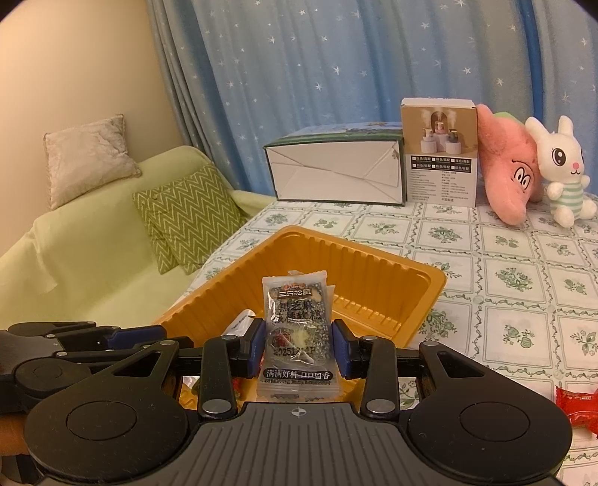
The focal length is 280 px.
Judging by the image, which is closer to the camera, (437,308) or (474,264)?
(437,308)

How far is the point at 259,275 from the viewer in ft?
1.110

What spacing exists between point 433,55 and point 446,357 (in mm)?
772

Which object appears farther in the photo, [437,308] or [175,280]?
[175,280]

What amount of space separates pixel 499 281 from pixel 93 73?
1738mm

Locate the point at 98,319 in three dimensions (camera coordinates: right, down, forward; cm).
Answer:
(-83.6, 25.3, 93.3)

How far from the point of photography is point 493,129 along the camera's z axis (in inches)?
13.68

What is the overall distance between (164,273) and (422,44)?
124.3cm

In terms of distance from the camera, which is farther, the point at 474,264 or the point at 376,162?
the point at 376,162

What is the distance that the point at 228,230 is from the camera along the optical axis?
3.878ft

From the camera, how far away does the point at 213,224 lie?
3.750 ft

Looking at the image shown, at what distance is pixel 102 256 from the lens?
991 millimetres

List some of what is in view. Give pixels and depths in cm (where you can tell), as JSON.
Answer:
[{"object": "clear sesame-cake packet", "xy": [296, 329]}, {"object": "green-and-white floral cloth", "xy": [523, 269], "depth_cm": 28.0}]

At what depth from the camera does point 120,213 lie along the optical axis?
1.019 meters

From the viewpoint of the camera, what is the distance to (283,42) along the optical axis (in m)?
0.755

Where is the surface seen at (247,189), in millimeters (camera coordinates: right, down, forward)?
(-259, -356, 1389)

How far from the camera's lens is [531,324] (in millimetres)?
219

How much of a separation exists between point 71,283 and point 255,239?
100.6 centimetres
